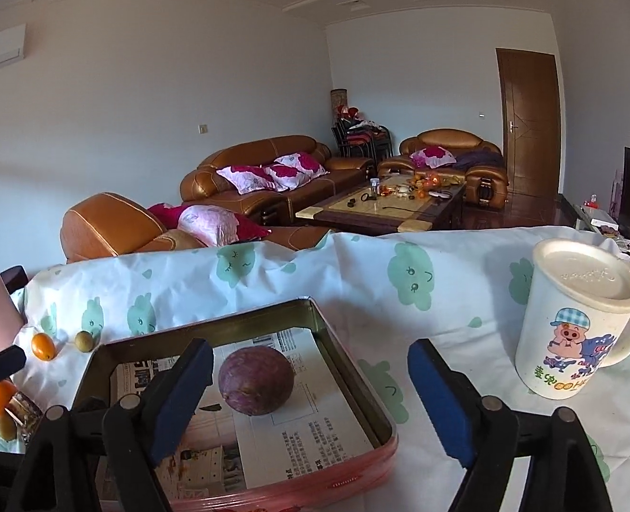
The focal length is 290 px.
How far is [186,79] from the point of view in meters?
2.27

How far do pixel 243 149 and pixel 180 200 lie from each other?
2.669ft

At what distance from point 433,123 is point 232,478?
439.6 cm

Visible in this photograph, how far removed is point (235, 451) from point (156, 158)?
8.871 feet

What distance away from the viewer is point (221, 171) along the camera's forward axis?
243.8 cm

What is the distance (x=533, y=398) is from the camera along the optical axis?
0.500 feet

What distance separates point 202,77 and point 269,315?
3073 mm

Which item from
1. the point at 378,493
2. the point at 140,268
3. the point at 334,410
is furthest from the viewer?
the point at 140,268

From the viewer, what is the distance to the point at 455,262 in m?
0.25

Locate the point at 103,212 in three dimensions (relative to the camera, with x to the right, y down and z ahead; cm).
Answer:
(-96.0, -20.6, 106.0)

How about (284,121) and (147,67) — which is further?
(284,121)

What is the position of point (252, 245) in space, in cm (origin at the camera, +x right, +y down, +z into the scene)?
(-6.9, -1.2, 31.5)

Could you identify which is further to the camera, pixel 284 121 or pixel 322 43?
pixel 322 43

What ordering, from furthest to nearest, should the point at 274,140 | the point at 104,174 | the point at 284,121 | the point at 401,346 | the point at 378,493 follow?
the point at 284,121 > the point at 274,140 > the point at 104,174 > the point at 401,346 > the point at 378,493

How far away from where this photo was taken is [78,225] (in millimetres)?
1069

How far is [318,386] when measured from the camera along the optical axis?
0.20 meters

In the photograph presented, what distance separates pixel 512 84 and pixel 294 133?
317.0cm

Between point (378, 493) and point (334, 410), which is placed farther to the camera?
point (334, 410)

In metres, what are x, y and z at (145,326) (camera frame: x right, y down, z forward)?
(-0.180, 0.074, 0.267)

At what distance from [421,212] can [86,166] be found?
2462 millimetres

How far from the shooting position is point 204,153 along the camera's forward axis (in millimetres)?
2658

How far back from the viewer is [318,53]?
373.7cm

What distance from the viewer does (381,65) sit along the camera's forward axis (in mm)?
3624
